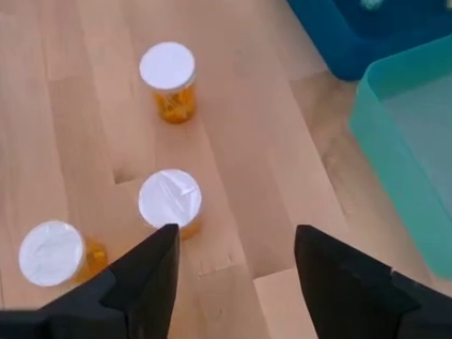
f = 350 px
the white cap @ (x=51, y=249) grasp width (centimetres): 4.4
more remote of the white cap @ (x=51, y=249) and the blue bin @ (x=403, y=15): blue bin
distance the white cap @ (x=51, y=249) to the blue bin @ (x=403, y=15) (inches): 16.0
